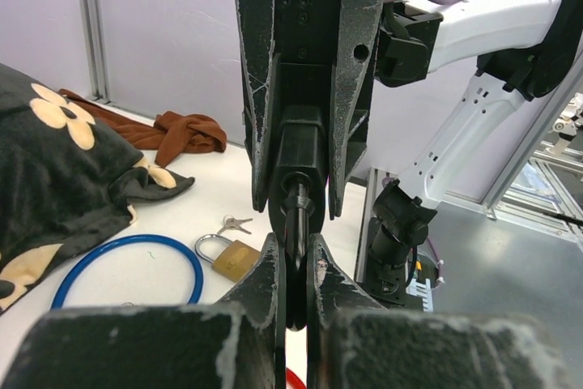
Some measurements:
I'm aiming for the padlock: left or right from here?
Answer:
left
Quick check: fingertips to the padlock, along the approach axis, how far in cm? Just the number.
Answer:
17.7
